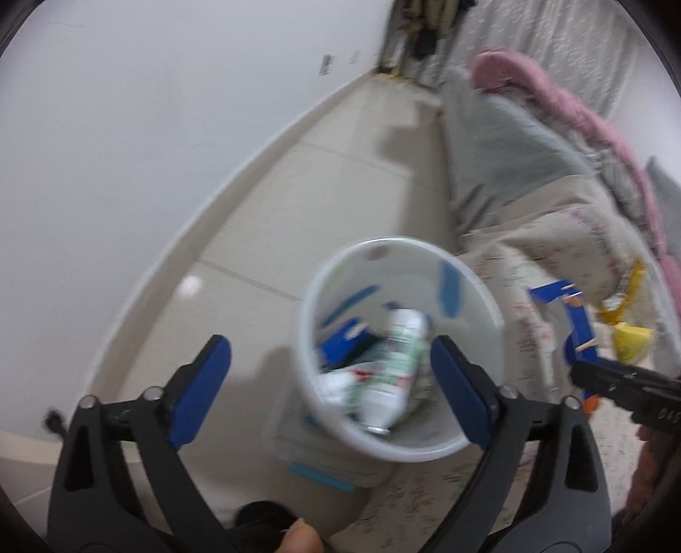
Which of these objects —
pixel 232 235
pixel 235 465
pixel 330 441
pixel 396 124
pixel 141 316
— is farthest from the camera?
pixel 396 124

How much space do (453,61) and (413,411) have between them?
276.5 centimetres

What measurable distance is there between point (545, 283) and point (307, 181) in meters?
0.665

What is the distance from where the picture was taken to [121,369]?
33.3cm

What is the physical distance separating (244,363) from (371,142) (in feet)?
3.065

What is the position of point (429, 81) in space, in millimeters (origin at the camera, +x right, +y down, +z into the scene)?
(979, -1850, 1971)

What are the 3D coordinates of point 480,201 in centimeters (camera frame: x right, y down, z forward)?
(36.6, -16.3, 55.1)

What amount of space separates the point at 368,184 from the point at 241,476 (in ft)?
2.696

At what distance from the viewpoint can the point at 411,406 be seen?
9.75 inches

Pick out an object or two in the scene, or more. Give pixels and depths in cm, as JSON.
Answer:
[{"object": "white plastic trash bin", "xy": [395, 352], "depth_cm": 24.0}]

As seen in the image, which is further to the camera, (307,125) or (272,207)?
(307,125)

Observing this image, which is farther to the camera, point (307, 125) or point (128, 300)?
point (307, 125)

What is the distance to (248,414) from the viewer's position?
379 millimetres

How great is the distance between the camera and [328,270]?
0.635 ft

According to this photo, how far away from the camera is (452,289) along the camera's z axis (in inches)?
9.56

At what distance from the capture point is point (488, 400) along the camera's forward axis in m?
0.063

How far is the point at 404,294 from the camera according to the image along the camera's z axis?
0.933 ft

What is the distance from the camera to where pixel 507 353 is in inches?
7.20
